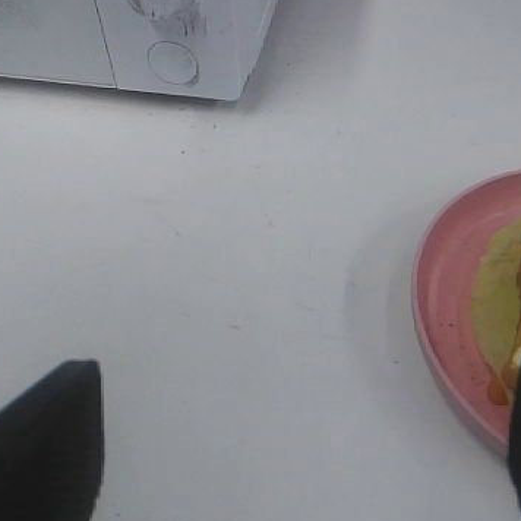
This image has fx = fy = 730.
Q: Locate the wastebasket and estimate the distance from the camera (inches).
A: This photo doesn't show any wastebasket.
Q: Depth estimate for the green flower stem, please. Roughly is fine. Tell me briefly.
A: I can't answer that: there isn't a green flower stem in the photo.
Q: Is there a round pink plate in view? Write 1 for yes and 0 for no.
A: 1
